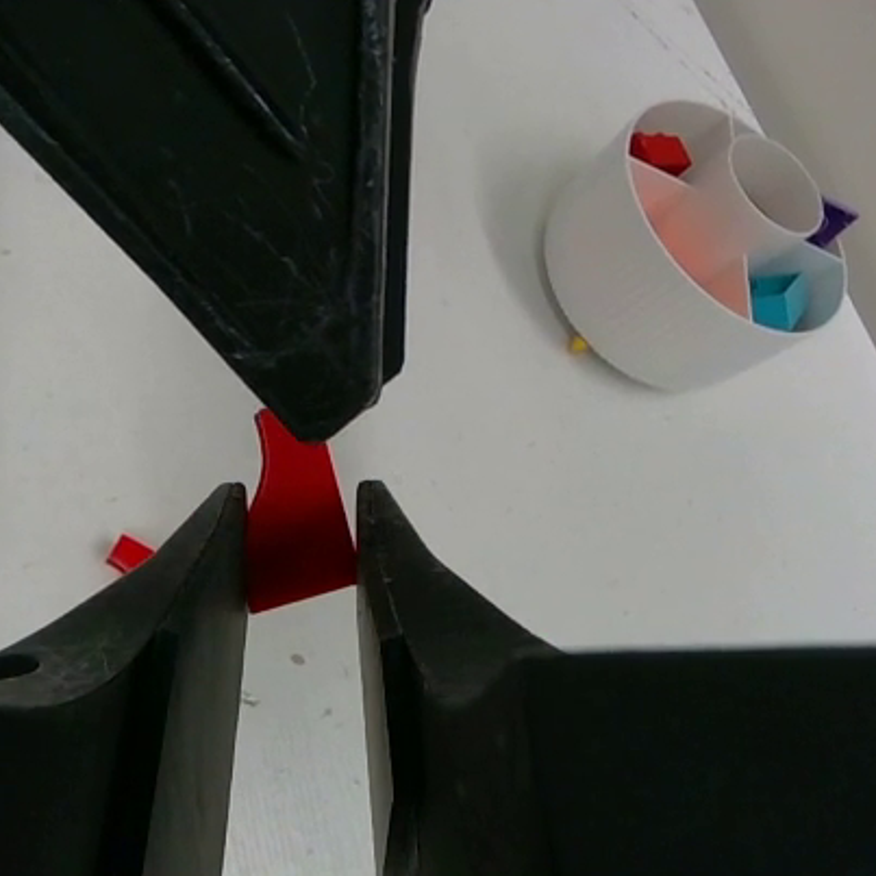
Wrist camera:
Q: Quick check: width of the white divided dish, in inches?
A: 5.6
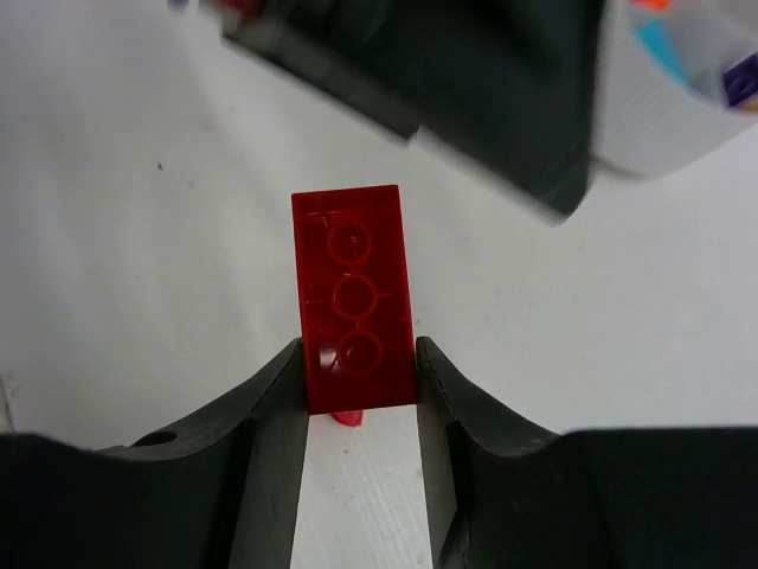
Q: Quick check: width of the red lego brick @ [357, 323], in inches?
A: 1.3
